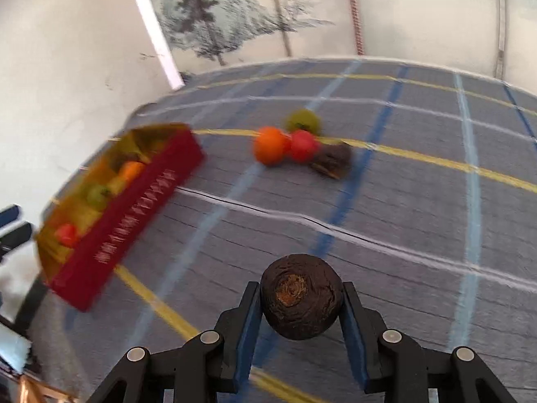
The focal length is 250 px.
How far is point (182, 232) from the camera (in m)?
0.208
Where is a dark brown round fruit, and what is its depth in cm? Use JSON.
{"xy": [300, 301], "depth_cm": 10.0}
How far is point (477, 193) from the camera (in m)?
0.171
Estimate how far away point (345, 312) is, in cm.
9.6
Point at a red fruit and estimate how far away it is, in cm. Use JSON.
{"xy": [303, 145], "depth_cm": 21.6}
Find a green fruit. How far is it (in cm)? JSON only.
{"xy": [303, 121], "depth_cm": 23.5}
